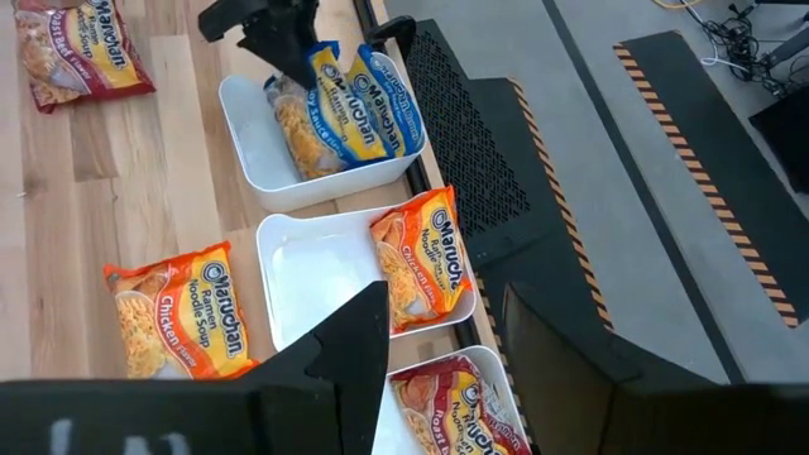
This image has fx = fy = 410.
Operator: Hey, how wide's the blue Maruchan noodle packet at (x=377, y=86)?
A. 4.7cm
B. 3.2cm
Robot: A. 4.7cm
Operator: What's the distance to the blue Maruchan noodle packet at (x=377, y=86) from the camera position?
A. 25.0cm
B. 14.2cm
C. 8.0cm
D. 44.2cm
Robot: D. 44.2cm
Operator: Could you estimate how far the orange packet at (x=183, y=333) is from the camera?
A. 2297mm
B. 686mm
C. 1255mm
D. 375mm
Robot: D. 375mm
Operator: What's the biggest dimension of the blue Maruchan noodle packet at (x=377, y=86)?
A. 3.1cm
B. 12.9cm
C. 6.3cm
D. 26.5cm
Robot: B. 12.9cm
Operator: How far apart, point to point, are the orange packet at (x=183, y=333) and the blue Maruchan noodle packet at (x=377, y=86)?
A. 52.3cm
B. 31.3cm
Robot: B. 31.3cm
